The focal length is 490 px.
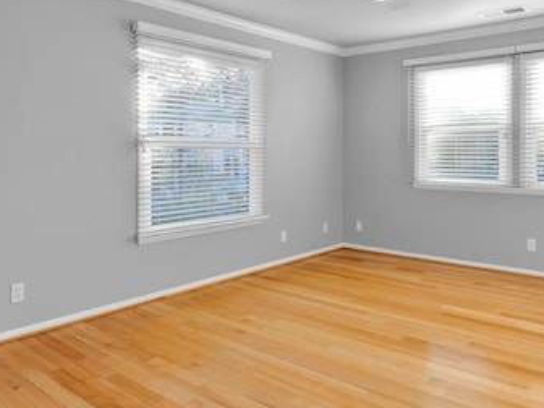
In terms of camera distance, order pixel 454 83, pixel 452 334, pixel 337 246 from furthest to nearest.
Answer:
pixel 337 246, pixel 454 83, pixel 452 334

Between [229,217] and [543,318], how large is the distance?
111 inches

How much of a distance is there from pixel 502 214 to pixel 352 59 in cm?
259

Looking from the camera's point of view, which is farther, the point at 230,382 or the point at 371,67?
the point at 371,67

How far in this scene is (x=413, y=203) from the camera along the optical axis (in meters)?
5.46

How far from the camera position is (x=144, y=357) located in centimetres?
310

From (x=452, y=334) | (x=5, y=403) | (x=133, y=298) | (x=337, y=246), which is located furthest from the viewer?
(x=337, y=246)

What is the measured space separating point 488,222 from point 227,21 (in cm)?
331

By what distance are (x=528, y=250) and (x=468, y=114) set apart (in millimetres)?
1507

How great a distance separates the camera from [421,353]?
298 cm

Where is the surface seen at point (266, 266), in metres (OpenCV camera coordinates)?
(-0.04, 0.64, 5.22)

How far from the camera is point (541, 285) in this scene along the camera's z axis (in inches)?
170

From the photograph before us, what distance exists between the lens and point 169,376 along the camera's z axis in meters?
2.82

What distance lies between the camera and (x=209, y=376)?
2801 millimetres

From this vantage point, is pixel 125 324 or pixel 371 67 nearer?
pixel 125 324

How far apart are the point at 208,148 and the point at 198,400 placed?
2.48 metres

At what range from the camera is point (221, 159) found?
4.65 meters

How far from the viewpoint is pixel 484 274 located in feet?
15.6

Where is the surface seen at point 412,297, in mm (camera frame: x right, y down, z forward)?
(1199, 780, 4117)

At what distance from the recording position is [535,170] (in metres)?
4.51

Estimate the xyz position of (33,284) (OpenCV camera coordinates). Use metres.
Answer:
(-1.60, 0.53, 3.55)

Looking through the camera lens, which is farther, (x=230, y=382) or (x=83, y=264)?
(x=83, y=264)

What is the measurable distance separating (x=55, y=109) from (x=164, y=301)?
1.73 meters
